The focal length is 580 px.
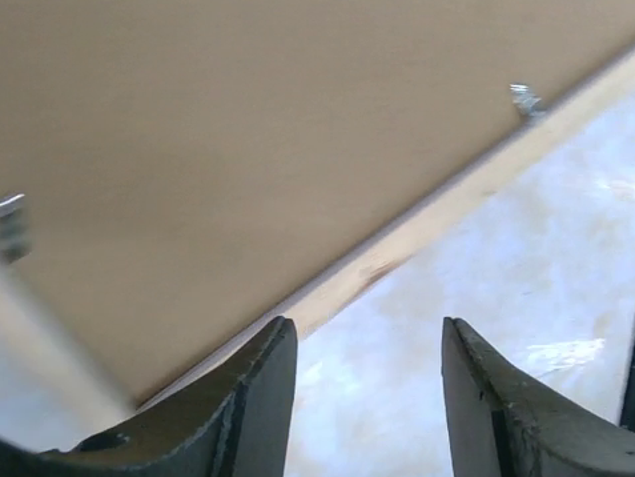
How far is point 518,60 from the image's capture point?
0.832 feet

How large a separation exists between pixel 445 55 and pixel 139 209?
139mm

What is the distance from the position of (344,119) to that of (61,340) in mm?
139

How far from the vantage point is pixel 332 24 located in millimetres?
227

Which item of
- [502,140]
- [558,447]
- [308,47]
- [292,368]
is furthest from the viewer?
[502,140]

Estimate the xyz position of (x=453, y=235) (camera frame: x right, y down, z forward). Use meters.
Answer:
(0.064, -0.001, 0.265)

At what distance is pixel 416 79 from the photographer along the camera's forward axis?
240 mm

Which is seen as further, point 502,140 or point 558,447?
point 502,140

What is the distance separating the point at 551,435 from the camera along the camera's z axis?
0.240 ft

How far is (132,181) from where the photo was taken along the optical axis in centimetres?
22.3

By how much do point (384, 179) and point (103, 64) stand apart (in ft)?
0.377

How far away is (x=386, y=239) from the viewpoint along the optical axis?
0.247 m

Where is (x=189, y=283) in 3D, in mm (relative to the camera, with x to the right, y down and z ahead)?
(-51, 18, 236)

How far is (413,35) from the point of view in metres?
0.236

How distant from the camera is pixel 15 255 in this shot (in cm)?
21.7

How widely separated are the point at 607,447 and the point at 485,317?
0.217 m

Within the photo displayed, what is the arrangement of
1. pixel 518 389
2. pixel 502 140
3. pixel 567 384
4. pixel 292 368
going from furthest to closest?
1. pixel 567 384
2. pixel 502 140
3. pixel 292 368
4. pixel 518 389

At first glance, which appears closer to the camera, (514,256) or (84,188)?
(84,188)

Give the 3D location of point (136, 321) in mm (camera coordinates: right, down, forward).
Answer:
(-71, 33, 232)

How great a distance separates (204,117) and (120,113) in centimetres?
2.9

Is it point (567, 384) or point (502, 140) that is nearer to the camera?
point (502, 140)

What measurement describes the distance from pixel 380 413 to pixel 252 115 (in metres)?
0.149

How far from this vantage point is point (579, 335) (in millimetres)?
297
